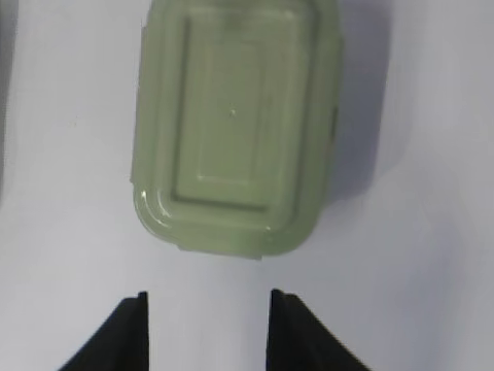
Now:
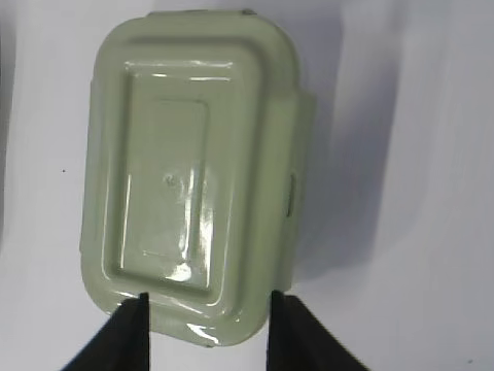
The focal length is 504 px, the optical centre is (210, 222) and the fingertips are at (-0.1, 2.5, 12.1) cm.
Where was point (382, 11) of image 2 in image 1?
out of view
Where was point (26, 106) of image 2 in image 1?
[30, 57]
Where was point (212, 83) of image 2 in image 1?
[268, 26]
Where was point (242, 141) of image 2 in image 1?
[297, 77]
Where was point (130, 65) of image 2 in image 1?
[190, 10]
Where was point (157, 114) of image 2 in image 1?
[217, 56]
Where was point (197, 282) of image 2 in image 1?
[255, 201]
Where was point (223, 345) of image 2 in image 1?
[275, 254]
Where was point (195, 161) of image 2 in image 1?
[253, 97]
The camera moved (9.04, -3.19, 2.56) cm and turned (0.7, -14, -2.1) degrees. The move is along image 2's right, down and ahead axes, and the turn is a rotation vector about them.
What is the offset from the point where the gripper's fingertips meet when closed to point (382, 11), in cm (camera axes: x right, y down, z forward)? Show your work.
In image 1: out of view, so can't triangulate
Estimated depth ≈ 23.5 cm
Right of the camera ≈ 7.9 cm
Down from the camera ≈ -9.7 cm
Offset = (right, down, depth) - fingertips = (7.9, -9.7, 23.5) - (-0.1, 2.5, 12.1) = (8.0, -12.2, 11.4) cm
Between the fingers? no
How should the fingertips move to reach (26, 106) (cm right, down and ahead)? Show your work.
In image 1: (30, 57)
Lens distortion: small
Without the rotation = (30, 57) rotated by (-0.7, 14, 2.1) degrees = (166, 68)
Shift in x = 166 - 26 = 140 px
Pixels from centre = 166 - 210 = -44 px
Depth = (focal length × move right - pixels from centre × move ahead) / shift = (504 × 9.04 - (-44) × 2.56) / 140 = (4556.16 - (-112.64)) / 140 = 4668.8 / 140 = 33.3 cm
Right of the camera = (x - centre x) × depth / focal length = (26 - 210) × 33.3 / 504 = -12.2 cm
Down from the camera = (y - centre y) × depth / focal length = (106 - 222) × 33.3 / 504 = -7.7 cm
Offset = (right, down, depth) - fingertips = (-12.2, -7.7, 33.3) - (-0.1, 2.5, 12.1) = (-12.1, -10.2, 21.2) cm
Between the fingers? no
